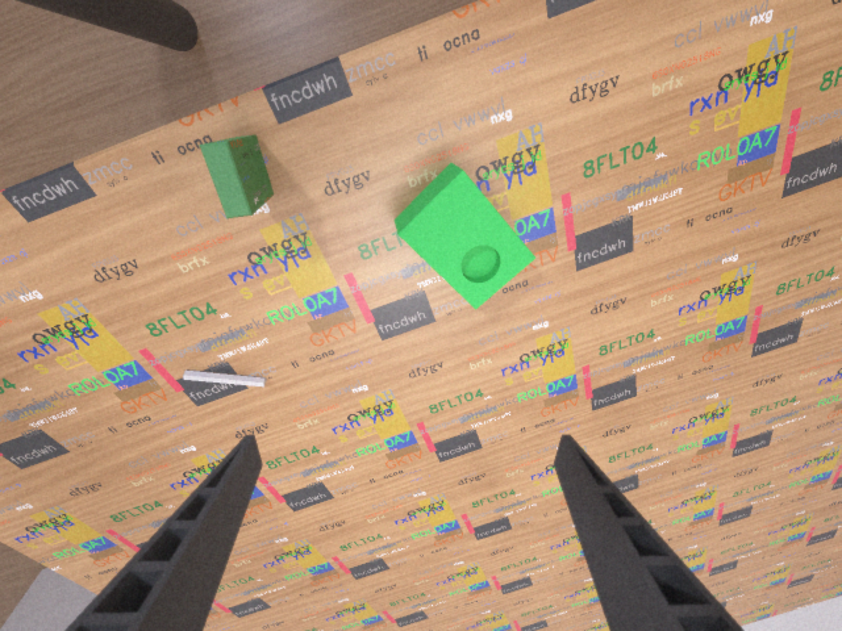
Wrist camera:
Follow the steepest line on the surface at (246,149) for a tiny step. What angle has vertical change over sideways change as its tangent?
about 90°
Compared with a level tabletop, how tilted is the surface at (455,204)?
about 0°
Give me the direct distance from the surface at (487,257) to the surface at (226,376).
about 21.2 cm
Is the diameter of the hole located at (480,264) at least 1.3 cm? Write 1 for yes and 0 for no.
1
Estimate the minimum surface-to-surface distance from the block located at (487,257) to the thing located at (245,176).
about 7.5 cm
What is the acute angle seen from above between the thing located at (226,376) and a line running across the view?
about 14°
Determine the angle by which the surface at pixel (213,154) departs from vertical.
about 90°
